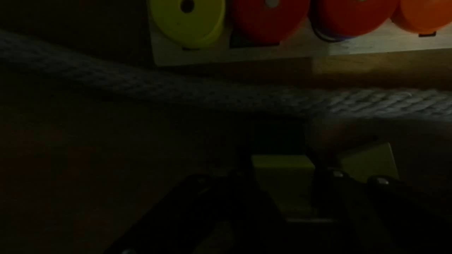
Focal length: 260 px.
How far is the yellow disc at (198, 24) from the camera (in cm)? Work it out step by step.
Actual span ~ 3.3 cm
Edge pixels: (156, 24), (223, 24)
Apparent span = 223 - 156 = 67 px
Distance = focal length * actual span / apparent span = 260 * 3.3 / 67 = 12.8 cm
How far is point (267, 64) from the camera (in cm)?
16.2
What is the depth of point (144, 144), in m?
0.179
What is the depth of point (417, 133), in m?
0.171
